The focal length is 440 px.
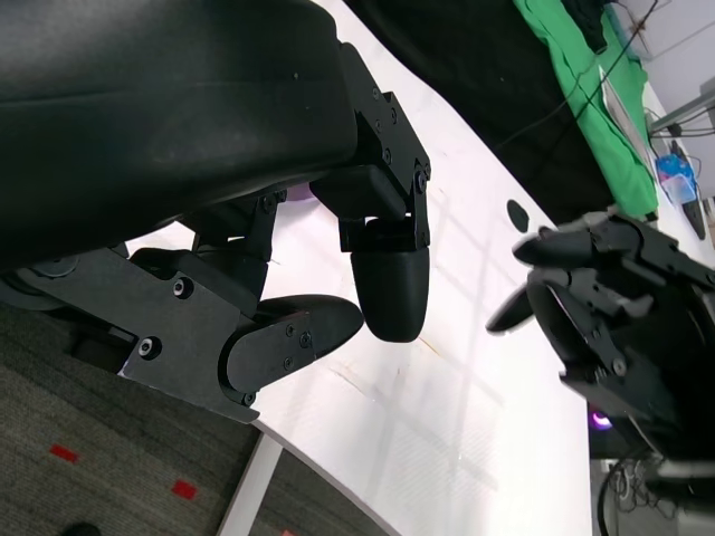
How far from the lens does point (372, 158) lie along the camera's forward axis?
125mm

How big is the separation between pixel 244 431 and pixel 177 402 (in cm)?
16.8

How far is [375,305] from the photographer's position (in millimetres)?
154

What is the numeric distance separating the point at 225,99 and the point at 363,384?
0.347 metres

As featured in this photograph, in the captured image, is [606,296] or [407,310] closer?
[407,310]

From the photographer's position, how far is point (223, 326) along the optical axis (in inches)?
4.00

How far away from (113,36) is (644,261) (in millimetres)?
235

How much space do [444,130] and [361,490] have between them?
50.5cm

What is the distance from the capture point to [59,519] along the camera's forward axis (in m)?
0.749

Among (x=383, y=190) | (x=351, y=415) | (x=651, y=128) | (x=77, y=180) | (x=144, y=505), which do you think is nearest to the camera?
(x=77, y=180)

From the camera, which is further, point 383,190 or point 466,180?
point 466,180

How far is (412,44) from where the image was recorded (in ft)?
2.954

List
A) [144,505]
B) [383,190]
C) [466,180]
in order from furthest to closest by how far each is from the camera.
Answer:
[144,505] → [466,180] → [383,190]

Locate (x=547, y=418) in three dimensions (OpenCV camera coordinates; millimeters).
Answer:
(237, 193, 566)

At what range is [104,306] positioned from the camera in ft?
0.253

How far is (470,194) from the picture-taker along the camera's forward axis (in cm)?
63.9

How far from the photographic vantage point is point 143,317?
8.4 centimetres

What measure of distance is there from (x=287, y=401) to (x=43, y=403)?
0.705m

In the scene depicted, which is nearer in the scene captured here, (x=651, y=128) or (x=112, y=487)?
(x=112, y=487)

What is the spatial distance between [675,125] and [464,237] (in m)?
1.322

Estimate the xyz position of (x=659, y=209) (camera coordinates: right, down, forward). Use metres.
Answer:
(0.799, -0.159, 1.185)

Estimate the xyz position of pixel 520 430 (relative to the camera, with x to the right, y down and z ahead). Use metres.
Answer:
(0.184, 0.192, 0.519)

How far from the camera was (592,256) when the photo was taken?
216 millimetres
